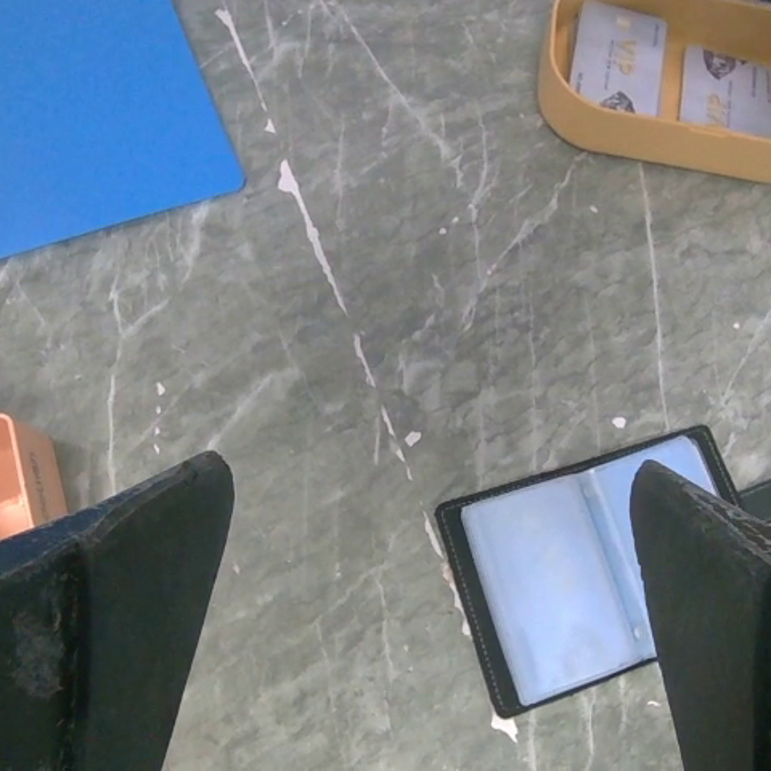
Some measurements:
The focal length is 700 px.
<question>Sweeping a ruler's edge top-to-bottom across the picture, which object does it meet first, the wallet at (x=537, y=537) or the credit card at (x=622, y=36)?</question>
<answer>The credit card</answer>
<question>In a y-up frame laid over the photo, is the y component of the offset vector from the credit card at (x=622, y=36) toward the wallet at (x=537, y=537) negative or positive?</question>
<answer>Negative</answer>
